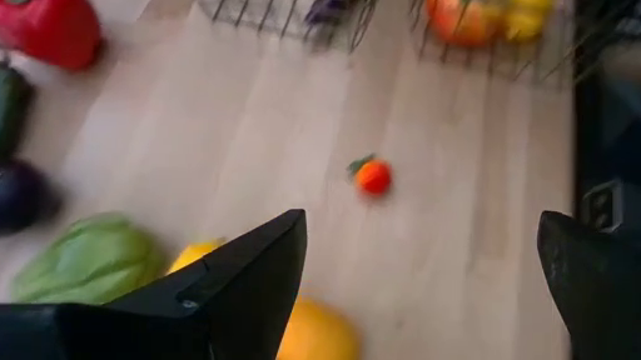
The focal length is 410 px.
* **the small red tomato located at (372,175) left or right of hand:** left
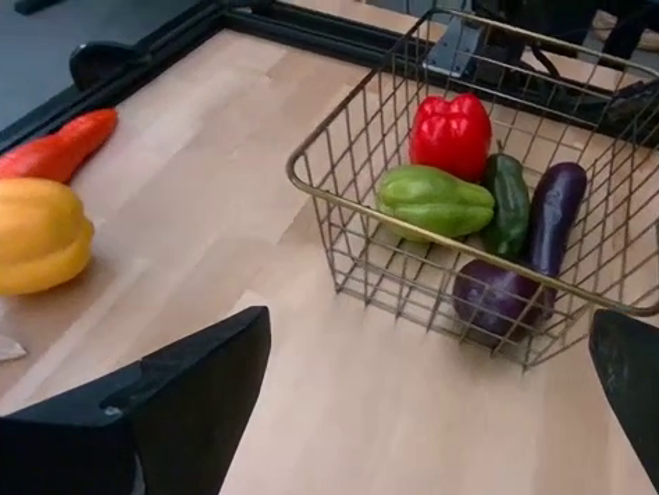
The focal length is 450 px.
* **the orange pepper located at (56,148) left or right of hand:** left
